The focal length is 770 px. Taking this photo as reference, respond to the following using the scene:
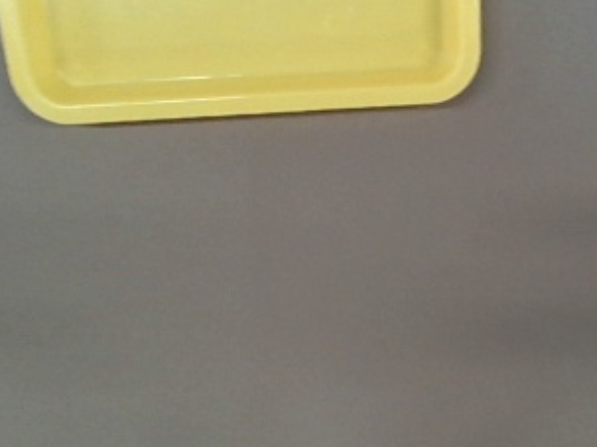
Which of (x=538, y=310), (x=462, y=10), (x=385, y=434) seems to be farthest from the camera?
(x=385, y=434)

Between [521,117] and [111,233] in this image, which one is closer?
[521,117]

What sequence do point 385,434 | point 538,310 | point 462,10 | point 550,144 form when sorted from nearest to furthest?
point 462,10 < point 550,144 < point 538,310 < point 385,434

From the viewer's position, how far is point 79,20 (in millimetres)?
584

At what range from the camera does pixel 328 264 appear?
24.45 inches

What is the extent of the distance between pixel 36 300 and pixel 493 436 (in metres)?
0.403

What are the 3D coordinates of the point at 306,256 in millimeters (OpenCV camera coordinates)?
(8, 27, 620)

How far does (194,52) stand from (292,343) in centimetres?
24.5

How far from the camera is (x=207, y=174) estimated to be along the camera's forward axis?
608 millimetres

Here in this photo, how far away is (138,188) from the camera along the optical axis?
616 mm

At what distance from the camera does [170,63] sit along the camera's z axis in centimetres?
58.8

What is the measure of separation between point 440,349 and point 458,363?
20 millimetres

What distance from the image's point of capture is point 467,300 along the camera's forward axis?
620 mm

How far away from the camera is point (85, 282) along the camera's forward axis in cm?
64.2

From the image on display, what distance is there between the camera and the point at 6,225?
63.3 cm

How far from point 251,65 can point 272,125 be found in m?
0.046

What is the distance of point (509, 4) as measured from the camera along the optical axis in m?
0.553

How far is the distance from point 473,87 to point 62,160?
320 mm

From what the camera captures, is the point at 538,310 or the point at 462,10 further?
the point at 538,310

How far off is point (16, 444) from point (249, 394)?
0.687ft

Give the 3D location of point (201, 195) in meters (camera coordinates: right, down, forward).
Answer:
(-0.074, -0.021, 0.614)

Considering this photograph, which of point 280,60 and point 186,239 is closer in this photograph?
point 280,60

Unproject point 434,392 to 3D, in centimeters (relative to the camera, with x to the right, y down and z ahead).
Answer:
(11.8, 14.7, 64.6)
